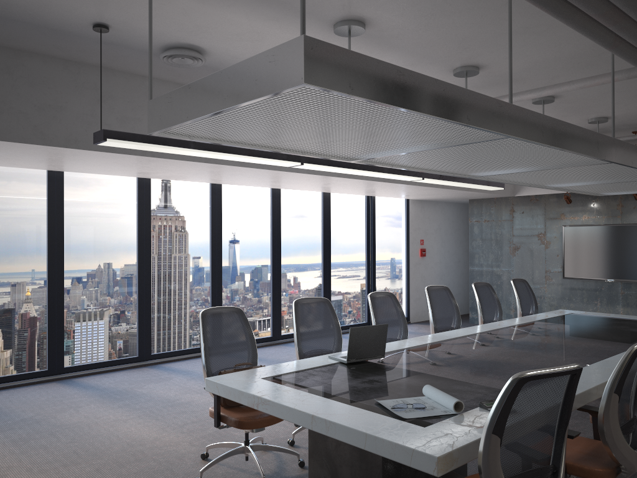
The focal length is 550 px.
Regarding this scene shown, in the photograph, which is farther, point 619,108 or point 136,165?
point 619,108

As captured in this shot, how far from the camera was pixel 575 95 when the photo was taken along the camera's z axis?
6.36 meters

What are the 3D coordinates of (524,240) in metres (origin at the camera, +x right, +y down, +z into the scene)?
(3.90, 0.03, 10.44)

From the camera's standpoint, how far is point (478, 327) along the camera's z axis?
5.95m

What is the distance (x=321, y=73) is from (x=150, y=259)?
19.6 ft

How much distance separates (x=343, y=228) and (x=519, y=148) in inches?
255

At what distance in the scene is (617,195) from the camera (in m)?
9.24

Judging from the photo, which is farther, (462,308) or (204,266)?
(462,308)

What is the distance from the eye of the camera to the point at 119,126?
537 centimetres

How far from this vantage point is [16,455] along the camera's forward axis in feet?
14.3

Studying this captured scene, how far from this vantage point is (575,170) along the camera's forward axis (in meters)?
5.04

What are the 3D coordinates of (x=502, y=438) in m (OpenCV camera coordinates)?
(0.78, 0.85, 2.35)

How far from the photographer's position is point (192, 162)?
5982 millimetres

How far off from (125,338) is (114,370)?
0.44m

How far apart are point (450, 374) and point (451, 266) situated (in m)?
8.81

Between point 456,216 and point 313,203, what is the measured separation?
430 cm

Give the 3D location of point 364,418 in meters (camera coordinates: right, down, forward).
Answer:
(0.24, 0.94, 2.88)

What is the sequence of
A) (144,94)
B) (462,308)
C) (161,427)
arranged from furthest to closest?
(462,308)
(144,94)
(161,427)

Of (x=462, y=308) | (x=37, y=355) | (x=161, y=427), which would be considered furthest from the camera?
(x=462, y=308)

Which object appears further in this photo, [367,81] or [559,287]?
[559,287]

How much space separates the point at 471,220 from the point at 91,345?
7.57 m

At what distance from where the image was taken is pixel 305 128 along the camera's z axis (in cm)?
312

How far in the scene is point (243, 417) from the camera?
3803mm
